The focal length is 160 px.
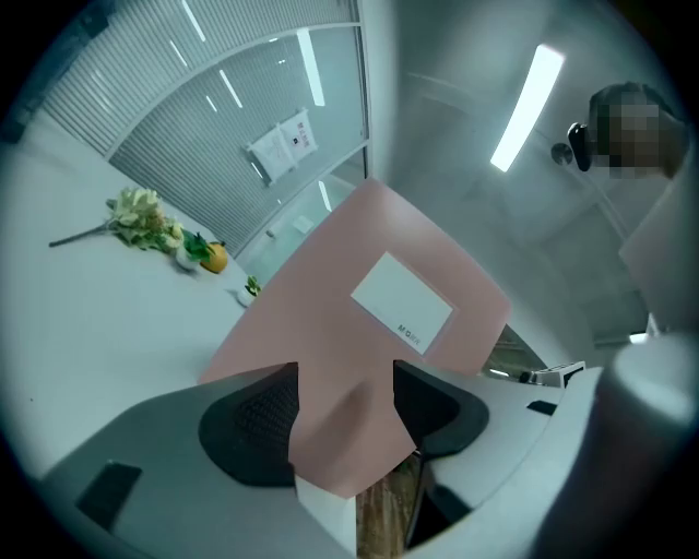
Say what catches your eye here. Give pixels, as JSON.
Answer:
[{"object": "long ceiling strip light", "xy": [525, 107]}]

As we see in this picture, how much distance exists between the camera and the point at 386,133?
1540 millimetres

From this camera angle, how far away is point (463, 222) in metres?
2.29

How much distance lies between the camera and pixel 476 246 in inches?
85.58

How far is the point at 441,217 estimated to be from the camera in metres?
2.38

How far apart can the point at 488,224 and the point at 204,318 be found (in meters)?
3.16

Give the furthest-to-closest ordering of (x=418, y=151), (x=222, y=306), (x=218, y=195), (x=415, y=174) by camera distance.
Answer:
(x=415, y=174) > (x=418, y=151) > (x=218, y=195) > (x=222, y=306)

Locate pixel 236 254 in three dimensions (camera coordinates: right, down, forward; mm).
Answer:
(-939, -226, 1220)

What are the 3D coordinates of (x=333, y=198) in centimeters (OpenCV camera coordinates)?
(-22.7, -126.5, 232.7)

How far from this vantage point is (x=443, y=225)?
2.33 meters

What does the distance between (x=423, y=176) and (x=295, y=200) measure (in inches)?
79.38

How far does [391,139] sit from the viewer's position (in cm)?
167.0

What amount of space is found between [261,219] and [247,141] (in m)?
0.61

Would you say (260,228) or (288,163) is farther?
(260,228)

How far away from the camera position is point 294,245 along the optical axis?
7.373 ft

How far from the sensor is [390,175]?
226.8 cm

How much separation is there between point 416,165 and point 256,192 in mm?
2243

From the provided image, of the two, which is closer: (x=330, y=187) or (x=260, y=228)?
(x=260, y=228)
